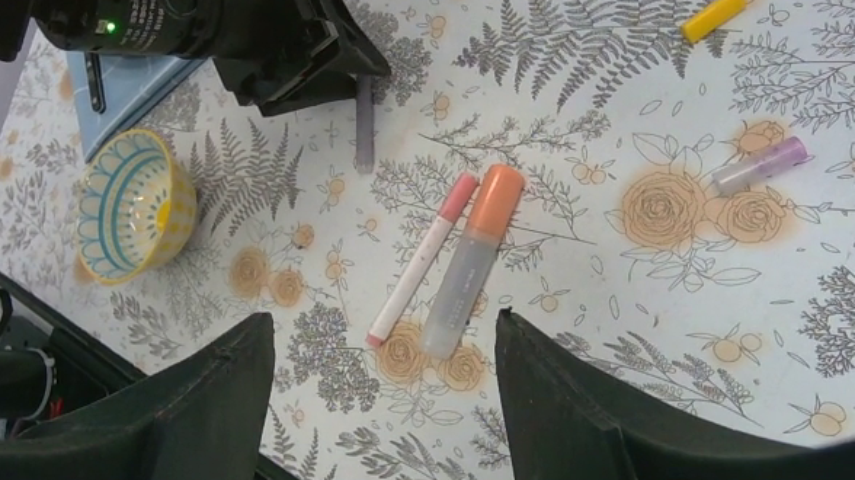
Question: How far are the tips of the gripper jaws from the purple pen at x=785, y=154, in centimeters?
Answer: 23.2 cm.

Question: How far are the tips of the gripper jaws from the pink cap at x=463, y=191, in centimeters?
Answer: 21.5 cm.

